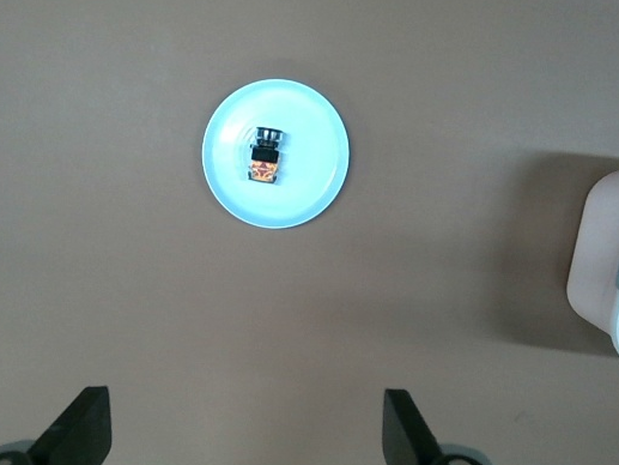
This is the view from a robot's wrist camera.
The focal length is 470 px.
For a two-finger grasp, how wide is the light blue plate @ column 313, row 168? About 18.5 centimeters.
